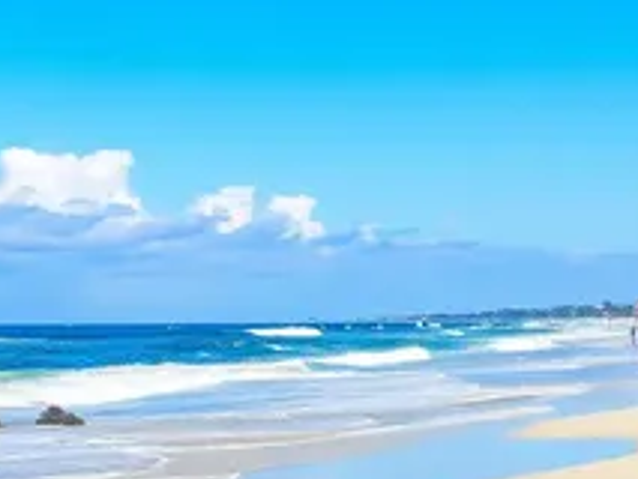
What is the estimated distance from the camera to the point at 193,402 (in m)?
42.2

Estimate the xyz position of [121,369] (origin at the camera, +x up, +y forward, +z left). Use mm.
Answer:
(-5434, 67326, 8245)

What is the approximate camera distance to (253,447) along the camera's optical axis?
25.1 m

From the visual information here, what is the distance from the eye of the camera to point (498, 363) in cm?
7000

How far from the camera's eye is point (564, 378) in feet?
168

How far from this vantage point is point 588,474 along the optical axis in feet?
60.4

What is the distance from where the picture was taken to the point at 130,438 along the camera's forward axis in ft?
92.9

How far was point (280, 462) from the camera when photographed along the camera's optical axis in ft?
72.6

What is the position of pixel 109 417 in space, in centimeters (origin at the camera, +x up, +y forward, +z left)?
(-400, 3617, 470)

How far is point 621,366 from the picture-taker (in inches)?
2440

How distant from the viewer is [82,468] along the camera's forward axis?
21.9m
